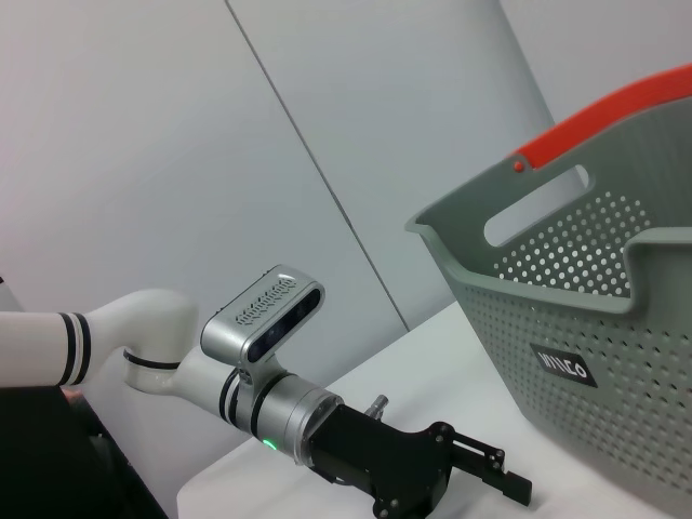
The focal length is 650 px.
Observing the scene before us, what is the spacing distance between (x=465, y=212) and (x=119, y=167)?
0.459m

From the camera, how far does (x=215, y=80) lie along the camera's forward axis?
2.701ft

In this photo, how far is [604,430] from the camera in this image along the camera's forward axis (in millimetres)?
389

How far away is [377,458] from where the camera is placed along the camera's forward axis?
463 mm

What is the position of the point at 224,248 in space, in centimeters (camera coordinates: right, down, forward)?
(-16.5, -1.9, 84.5)

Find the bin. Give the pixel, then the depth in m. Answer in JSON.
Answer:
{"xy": [584, 314], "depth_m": 0.333}

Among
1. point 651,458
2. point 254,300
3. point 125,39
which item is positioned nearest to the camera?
point 651,458

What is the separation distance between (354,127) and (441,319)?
284mm

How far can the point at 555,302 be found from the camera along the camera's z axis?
0.337m

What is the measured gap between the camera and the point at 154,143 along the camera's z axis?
0.809 metres

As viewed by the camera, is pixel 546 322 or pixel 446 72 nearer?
pixel 546 322

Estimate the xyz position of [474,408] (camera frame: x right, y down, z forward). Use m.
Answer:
(0.114, 0.136, 0.615)

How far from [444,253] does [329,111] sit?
0.457m

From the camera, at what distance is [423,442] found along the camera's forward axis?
468mm

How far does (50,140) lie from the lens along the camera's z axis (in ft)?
2.548

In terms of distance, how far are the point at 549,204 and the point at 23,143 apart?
704 millimetres

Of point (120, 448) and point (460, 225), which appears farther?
point (120, 448)

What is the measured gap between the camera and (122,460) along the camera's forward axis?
820 millimetres
